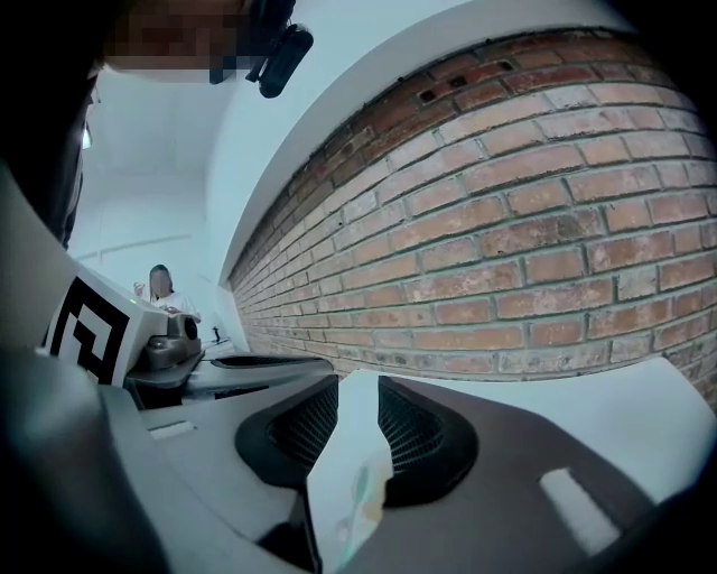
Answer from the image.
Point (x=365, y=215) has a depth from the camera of 398 millimetres.
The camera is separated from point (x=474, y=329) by 289 millimetres.
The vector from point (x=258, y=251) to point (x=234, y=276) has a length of 826 millimetres.
